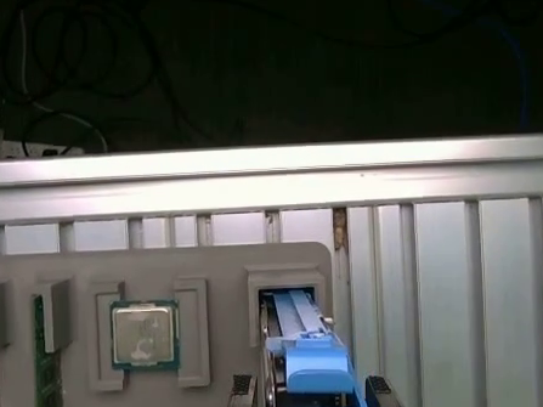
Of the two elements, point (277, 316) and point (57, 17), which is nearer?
point (277, 316)

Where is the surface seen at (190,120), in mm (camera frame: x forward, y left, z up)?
(1125, 188, 191)

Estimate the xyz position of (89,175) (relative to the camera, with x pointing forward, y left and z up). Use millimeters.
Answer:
(282, 106, 16)

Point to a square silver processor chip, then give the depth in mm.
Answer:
[143, 334], 262 mm

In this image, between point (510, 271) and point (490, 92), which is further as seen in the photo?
point (490, 92)

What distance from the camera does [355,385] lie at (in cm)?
13.2

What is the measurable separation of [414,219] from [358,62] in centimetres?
91.9

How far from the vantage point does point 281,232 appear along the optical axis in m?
0.284

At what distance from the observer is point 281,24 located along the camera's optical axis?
1127 millimetres

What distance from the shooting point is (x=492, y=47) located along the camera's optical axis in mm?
1135

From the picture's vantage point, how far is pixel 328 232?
0.285 meters

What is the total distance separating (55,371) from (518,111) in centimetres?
116.9

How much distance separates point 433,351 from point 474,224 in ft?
0.266

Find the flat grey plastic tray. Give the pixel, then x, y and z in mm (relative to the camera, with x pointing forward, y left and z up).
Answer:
(220,265), at (275, 29, -35)

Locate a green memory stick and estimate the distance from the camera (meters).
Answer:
(46, 388), 0.255 meters

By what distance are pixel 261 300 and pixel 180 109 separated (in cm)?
94.3

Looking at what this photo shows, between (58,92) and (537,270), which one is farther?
(58,92)

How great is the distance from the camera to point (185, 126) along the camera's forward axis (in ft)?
3.691

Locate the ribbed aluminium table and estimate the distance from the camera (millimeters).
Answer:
(505, 301), 286 millimeters

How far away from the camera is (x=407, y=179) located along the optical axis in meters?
0.286

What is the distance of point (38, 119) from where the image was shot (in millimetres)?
1129
